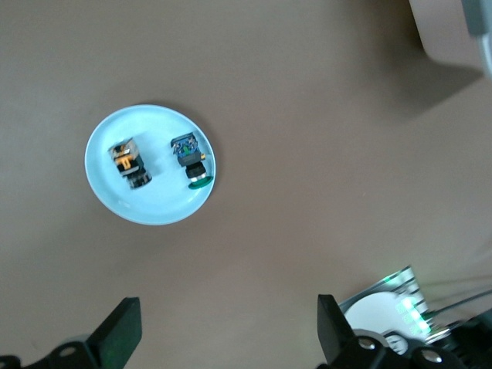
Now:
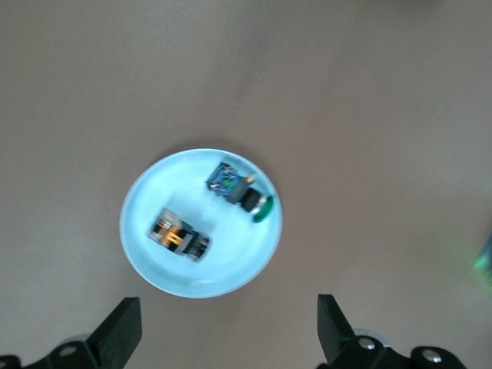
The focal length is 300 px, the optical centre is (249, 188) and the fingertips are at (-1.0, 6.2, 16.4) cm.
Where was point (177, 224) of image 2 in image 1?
[133, 154]
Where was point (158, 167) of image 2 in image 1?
[146, 108]
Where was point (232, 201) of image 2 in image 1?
[181, 163]
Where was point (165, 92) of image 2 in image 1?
[181, 60]
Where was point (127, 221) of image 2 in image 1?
[99, 131]
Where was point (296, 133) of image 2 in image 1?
[254, 145]
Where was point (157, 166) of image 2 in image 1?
[145, 107]
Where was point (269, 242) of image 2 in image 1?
[189, 207]
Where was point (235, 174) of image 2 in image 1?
[195, 146]
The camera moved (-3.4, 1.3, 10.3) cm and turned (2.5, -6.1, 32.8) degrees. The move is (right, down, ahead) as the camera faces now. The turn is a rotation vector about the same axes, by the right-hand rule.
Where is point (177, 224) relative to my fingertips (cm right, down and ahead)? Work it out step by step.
Same point in image 1: (133, 154)
Lens distortion: small
Without the rotation = (133, 154) rotated by (-2.5, 6.1, -32.8) degrees = (170, 225)
Shift in x = 170 − 177 = -7 px, too small to triangulate
Depth by eye ≈ 33.0 cm
Right of the camera = (x − centre x) × depth ÷ focal length = (177 − 249) × 33.0 ÷ 300 = -7.9 cm
Down from the camera = (y − centre y) × depth ÷ focal length = (224 − 188) × 33.0 ÷ 300 = 4.0 cm
From the fingertips = (right, down, depth) − fingertips = (-7.9, 4.0, 33.0) − (-1.0, 6.2, 16.4) = (-6.9, -2.2, 16.6) cm
Is that point where the fingertips would close? no
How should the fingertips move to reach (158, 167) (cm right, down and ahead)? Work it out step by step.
Same point in image 1: (146, 108)
Lens distortion: small
Without the rotation = (146, 108) rotated by (-2.5, 6.1, -32.8) degrees = (158, 181)
Shift in y = 181 − 167 = 14 px
Pixels from centre = 181 − 188 = -7 px
Depth = (focal length × move down − pixels from centre × move ahead) ÷ shift = (300 × 1.3 − (-7) × 10.3) ÷ 14 = (390 − (-72.1)) ÷ 14 = 462.1 ÷ 14 = 33.0 cm
Right of the camera = (x − centre x) × depth ÷ focal length = (158 − 249) × 33.0 ÷ 300 = -10.0 cm
Down from the camera = (y − centre y) × depth ÷ focal length = (167 − 188) × 33.0 ÷ 300 = -2.3 cm
From the fingertips = (right, down, depth) − fingertips = (-10.0, -2.3, 33.0) − (-1.0, 6.2, 16.4) = (-9.0, -8.5, 16.6) cm
Is that point where the fingertips would close? no
